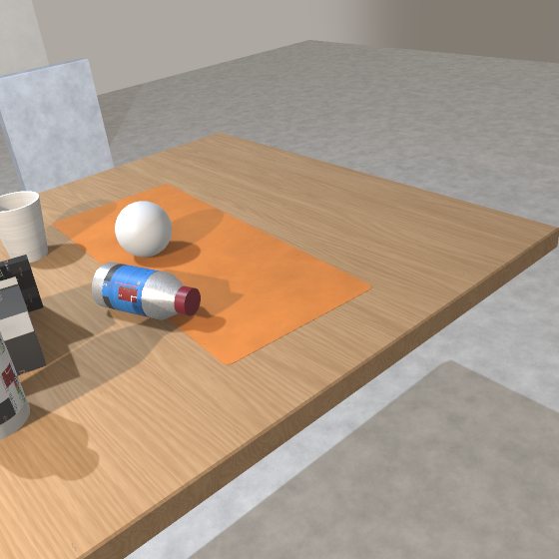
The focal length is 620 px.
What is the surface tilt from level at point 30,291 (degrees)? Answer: About 61°.
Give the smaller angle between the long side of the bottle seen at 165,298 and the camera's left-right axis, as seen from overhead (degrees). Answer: About 27°.
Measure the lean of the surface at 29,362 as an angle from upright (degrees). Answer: About 0°.
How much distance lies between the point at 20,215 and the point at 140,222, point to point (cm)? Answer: About 16.0 centimeters.
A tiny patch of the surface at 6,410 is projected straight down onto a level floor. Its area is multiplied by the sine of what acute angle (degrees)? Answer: About 0°.
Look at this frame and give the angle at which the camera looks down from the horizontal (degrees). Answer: About 30°.
